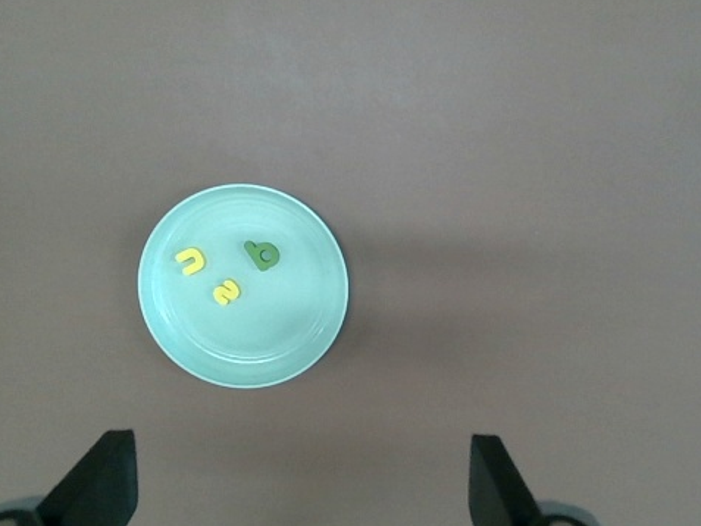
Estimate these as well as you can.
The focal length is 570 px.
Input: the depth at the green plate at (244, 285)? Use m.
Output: 0.559 m.
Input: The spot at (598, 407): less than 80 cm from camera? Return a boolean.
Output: True
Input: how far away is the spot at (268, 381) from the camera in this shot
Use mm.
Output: 557 mm.
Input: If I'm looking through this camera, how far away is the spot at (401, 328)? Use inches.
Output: 22.5 in.
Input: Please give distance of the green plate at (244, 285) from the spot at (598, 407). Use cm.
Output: 38.1 cm.
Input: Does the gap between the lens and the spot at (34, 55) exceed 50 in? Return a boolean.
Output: False
